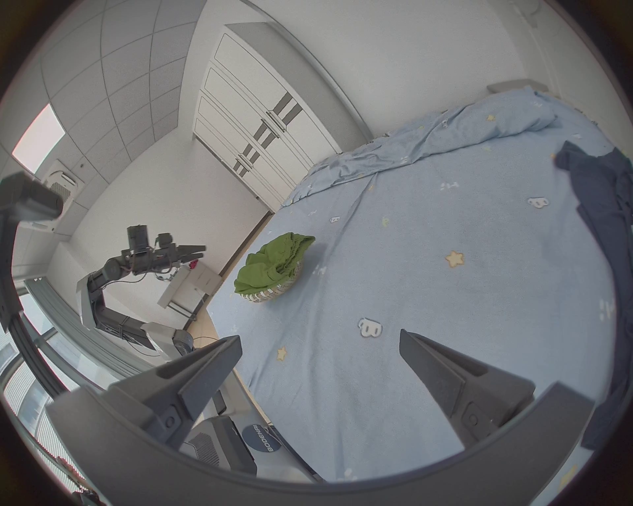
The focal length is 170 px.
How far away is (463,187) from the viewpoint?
330 mm

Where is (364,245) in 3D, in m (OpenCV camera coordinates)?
(0.128, -0.020, 0.442)

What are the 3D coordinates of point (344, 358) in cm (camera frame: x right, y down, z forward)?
(5.1, 19.0, 27.8)

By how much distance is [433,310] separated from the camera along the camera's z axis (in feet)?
0.766

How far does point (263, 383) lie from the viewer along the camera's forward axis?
33.7 cm

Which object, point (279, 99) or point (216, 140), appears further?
point (216, 140)

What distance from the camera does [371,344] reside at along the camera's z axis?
267mm

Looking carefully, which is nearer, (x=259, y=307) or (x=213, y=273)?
(x=259, y=307)

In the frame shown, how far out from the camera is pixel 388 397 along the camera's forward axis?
0.190 meters

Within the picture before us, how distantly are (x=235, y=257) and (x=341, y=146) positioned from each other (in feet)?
9.730

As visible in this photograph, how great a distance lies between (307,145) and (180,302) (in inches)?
132.67

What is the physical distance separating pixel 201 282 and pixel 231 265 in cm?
69.3

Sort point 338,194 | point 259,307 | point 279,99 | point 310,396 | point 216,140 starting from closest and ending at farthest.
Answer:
1. point 310,396
2. point 259,307
3. point 338,194
4. point 279,99
5. point 216,140

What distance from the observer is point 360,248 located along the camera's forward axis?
0.447 meters

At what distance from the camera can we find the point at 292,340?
1.254 feet

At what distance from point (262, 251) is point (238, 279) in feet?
0.482

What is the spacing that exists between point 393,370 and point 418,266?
0.634 feet

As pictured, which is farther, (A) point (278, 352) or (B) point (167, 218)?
(B) point (167, 218)

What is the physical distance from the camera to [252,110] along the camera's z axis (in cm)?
122.5

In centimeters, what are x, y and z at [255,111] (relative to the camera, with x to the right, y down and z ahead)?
(-55.0, -129.2, 122.3)

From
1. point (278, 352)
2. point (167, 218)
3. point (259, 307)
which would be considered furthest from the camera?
point (167, 218)

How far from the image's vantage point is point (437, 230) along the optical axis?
31.9cm

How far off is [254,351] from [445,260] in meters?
0.527
